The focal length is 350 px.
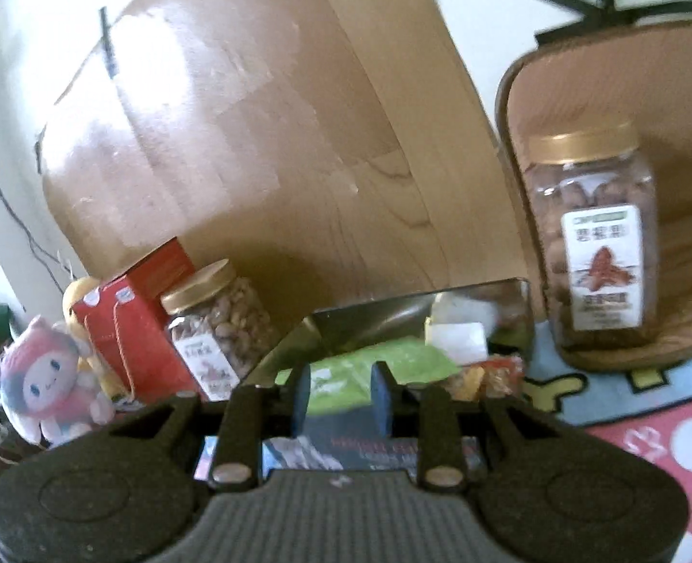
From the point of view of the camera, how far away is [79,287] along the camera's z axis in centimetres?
48.0

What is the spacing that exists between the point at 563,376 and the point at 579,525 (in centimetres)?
23.9

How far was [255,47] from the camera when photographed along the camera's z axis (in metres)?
0.300

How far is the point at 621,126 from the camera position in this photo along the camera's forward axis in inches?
6.45

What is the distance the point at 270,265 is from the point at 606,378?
38.2 centimetres

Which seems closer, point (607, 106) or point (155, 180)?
point (607, 106)

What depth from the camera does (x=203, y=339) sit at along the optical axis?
1.120 feet

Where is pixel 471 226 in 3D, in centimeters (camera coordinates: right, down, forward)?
(12.3, -5.4, 33.5)

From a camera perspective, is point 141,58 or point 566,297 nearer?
point 566,297

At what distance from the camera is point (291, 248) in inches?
16.56

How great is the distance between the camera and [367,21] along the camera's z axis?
0.849 ft

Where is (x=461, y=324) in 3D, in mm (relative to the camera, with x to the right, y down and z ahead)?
(87, 32, 261)

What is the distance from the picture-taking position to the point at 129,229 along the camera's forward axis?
50.5 centimetres

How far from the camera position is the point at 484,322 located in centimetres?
25.1

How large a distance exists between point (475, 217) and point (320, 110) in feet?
0.595

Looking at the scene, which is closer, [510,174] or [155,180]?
[510,174]

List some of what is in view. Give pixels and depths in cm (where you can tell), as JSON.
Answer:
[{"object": "plush toy", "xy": [44, 386], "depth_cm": 37.6}, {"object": "wooden board", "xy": [251, 144], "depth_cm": 36.5}, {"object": "green packet", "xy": [413, 363]}, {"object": "box", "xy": [372, 453], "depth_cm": 19.3}, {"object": "brown cushion", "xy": [685, 289]}]

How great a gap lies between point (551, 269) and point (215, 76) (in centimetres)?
37.6
